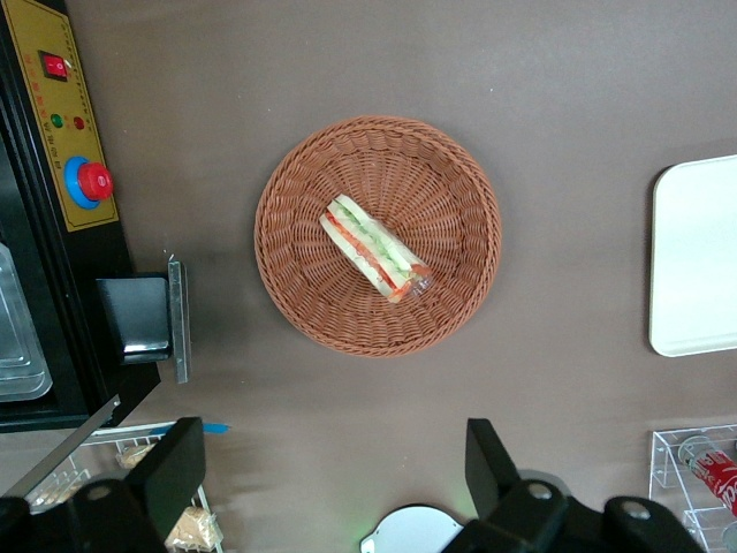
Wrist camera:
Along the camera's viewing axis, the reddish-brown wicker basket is 54 cm out.
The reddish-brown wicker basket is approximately 29 cm in width.
